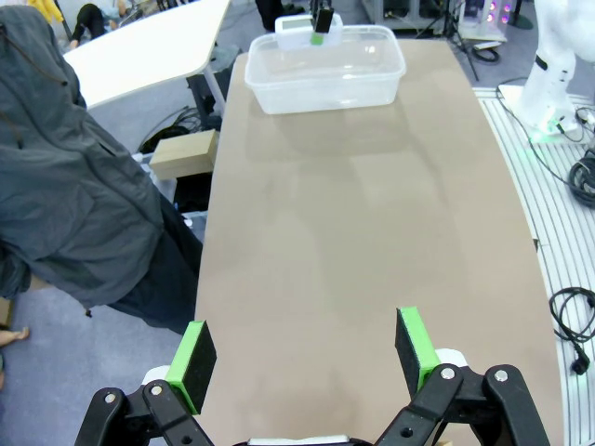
I need to know which of the spot at pixel (204, 171) and the tub at (325, 84) is farther from the camera.
The spot at pixel (204, 171)
I need to know which of the spot at pixel (502, 258) and the spot at pixel (45, 142) is farther from the camera.
The spot at pixel (502, 258)
I need to know which of the spot at pixel (579, 181) and the spot at pixel (517, 67) is farther from the camera.
The spot at pixel (517, 67)
I need to know which of the spot at pixel (509, 62) and the spot at pixel (366, 105) is farther from the camera.
The spot at pixel (509, 62)
The spot at pixel (509, 62) from the tub at (325, 84), distance (mm)? A rough figure will do.
2342 mm
What is the distance between the spot at pixel (45, 142) and the spot at pixel (517, 67), measured point to point (mm)? A rough figure will do.
2843 mm
